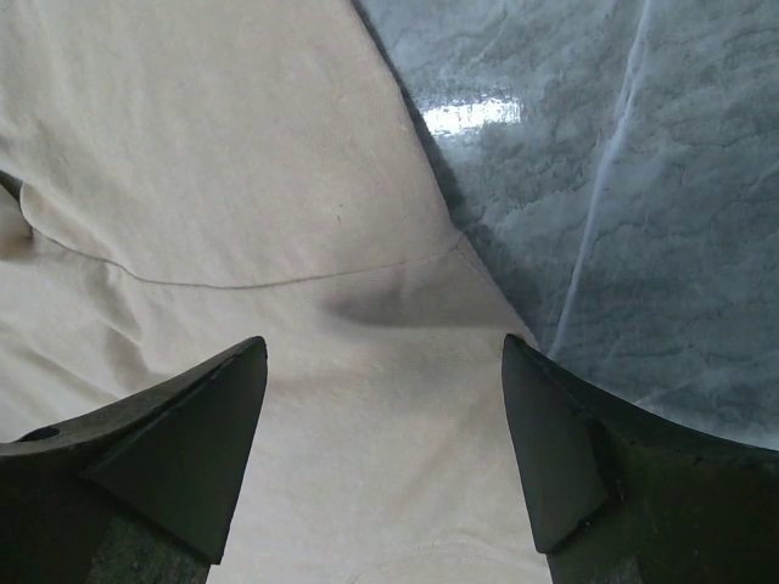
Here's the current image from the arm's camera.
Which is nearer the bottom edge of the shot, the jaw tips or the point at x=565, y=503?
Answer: the point at x=565, y=503
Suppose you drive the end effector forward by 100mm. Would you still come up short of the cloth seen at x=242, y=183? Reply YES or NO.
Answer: NO
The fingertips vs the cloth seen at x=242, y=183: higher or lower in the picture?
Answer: lower
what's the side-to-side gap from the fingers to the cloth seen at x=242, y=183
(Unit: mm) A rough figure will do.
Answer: left by 51mm
